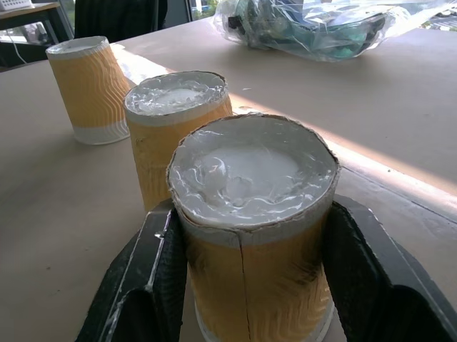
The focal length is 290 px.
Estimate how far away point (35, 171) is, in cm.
25.5
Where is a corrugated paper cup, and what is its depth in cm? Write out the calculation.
Position in the image: (253, 178)
Edge pixels: (184, 228), (321, 228)
Size in the image = 321 - 184 = 137 px
Physical size ≈ 3.9 cm
Distance = focal length × physical size / size in the image = 290 × 3.9 / 137 = 8.3 cm
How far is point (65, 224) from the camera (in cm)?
19.6
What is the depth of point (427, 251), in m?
0.144
